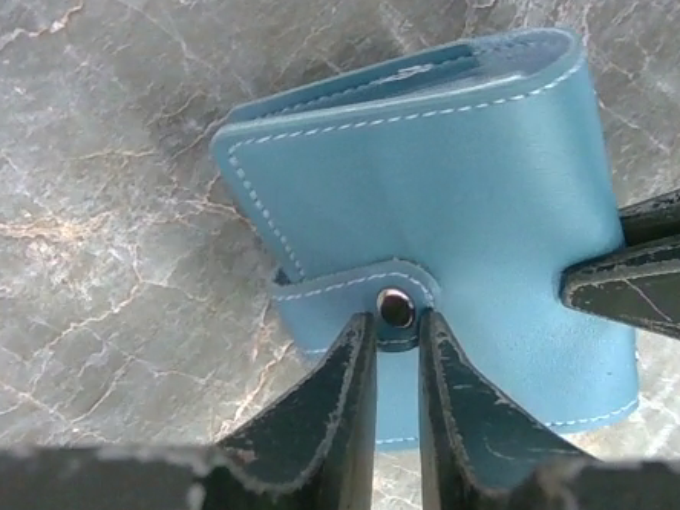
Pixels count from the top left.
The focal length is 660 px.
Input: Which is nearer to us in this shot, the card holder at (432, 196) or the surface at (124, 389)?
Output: the card holder at (432, 196)
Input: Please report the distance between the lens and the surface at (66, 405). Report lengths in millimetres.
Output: 174 mm
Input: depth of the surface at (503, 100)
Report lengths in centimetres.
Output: 11.3 cm
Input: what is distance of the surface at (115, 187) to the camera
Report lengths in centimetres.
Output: 16.4 cm
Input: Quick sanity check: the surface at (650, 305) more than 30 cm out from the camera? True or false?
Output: false
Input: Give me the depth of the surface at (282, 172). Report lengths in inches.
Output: 5.2 in
